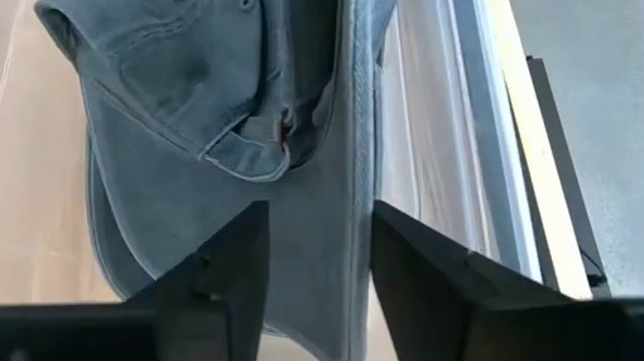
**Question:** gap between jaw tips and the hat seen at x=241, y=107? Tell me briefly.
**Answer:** Something like 0.056 m.

